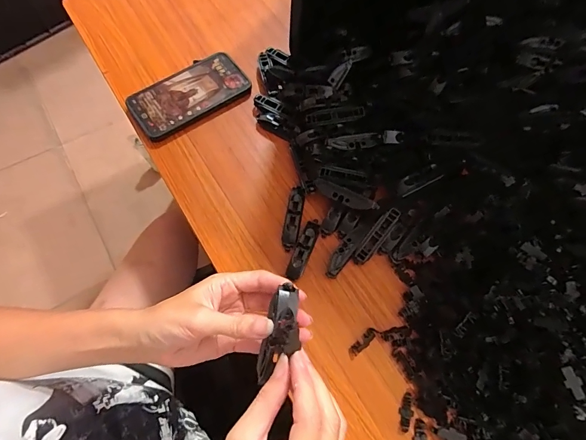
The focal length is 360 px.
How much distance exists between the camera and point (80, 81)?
1266 mm

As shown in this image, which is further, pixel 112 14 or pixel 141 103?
pixel 112 14

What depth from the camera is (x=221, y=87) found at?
0.500 metres

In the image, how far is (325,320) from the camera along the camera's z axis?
1.287 ft

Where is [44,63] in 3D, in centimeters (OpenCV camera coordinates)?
(-91.5, -57.6, 132.3)

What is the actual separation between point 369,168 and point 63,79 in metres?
1.308

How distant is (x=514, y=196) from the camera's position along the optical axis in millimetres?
417

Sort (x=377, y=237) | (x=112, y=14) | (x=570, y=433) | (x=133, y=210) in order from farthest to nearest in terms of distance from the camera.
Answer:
(x=133, y=210) > (x=112, y=14) > (x=377, y=237) > (x=570, y=433)

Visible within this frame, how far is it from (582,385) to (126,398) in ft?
1.477

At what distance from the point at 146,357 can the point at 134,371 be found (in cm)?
29.1

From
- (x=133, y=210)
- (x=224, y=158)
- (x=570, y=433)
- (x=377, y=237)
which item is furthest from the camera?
(x=133, y=210)

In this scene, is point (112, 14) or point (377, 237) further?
point (112, 14)

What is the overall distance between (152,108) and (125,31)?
197 millimetres

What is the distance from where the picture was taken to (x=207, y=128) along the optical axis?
1.603 feet

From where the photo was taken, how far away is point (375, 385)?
372 mm

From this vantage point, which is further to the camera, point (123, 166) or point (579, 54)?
point (123, 166)

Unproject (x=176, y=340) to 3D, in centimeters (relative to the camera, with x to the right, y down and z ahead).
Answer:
(-8.6, 8.9, 26.7)

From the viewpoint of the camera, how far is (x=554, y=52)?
0.483m

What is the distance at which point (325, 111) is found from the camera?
0.457m

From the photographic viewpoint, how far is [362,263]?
1.366 ft

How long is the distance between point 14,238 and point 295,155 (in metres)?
1.061

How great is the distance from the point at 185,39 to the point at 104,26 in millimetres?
125

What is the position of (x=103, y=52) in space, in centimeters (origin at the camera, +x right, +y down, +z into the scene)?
(-28.9, -25.4, 54.7)
